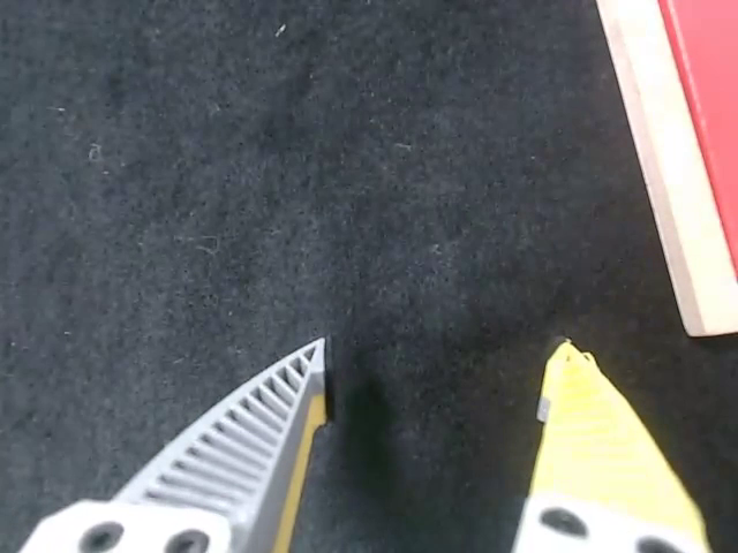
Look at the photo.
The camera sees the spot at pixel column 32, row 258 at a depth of 0.150 m.
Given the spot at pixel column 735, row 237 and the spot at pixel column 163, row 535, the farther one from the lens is the spot at pixel column 735, row 237.
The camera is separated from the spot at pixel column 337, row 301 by 0.139 m.
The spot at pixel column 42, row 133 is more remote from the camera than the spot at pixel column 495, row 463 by 0.023 m.
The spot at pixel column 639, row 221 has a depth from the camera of 0.133 m.
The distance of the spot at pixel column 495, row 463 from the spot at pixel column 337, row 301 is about 0.057 m.
